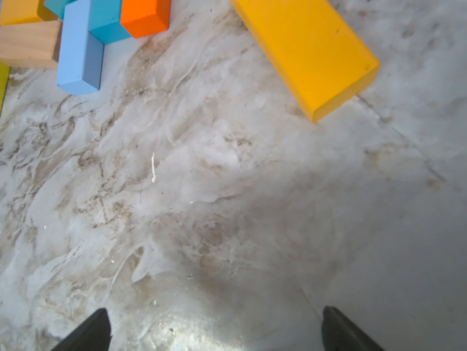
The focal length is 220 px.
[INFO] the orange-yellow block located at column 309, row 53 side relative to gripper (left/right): Right
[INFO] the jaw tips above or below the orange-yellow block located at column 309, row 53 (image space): Below
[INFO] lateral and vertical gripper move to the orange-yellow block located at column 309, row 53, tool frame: Right: 40 millimetres / up: 96 millimetres
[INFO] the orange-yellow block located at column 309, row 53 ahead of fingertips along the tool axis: 51 millimetres
